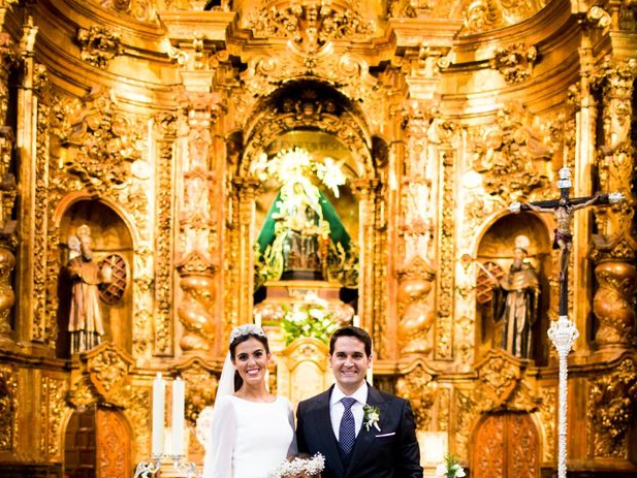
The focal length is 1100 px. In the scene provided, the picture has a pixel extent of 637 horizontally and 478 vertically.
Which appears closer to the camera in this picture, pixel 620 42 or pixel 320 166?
pixel 620 42

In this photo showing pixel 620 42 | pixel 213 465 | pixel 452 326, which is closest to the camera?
pixel 213 465

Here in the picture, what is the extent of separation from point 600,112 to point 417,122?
2.70 m

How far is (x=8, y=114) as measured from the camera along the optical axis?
14006 mm

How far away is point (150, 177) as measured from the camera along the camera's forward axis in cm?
1649

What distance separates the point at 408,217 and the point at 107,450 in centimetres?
540

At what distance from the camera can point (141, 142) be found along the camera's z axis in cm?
1647

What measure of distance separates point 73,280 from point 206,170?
242 centimetres

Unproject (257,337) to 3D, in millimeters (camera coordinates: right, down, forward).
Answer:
(-330, 531, 5979)

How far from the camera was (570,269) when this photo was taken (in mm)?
14540

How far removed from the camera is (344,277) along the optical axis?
17.5 meters

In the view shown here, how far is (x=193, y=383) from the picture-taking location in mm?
15165

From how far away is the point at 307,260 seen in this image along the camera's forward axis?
17189 mm

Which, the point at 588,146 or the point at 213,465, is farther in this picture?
the point at 588,146

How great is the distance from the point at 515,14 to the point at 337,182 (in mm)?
3753

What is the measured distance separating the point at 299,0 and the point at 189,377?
5.86 metres

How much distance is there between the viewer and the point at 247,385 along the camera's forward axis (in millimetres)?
5999

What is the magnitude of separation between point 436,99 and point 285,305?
381 centimetres

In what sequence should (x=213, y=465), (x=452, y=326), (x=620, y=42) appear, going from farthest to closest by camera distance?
(x=452, y=326)
(x=620, y=42)
(x=213, y=465)

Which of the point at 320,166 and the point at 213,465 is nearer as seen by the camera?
the point at 213,465

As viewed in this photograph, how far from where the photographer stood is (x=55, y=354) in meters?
14.9

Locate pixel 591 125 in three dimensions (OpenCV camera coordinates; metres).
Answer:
(3.58, -1.49, 14.49)

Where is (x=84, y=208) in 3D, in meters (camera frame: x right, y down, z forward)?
(-3.45, -0.46, 16.27)
